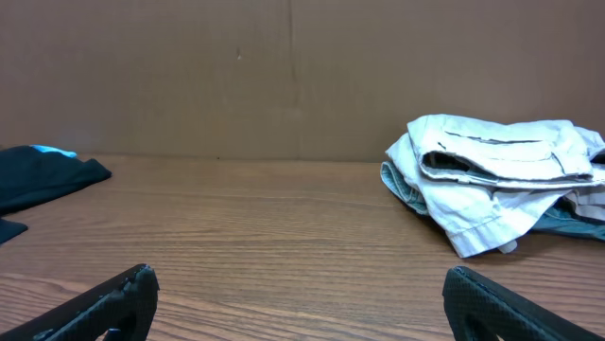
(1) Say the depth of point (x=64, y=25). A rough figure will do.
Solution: 593 millimeters
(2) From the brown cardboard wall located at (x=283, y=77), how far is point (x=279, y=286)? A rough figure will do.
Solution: 379 millimeters
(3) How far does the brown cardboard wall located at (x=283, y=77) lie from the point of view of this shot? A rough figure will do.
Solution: 570 millimeters
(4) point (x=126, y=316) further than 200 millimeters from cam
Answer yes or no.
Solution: no
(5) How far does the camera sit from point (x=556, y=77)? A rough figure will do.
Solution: 497 millimeters
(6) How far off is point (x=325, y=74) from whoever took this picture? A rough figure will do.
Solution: 554 millimeters
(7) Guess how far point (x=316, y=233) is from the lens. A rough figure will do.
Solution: 422 millimeters
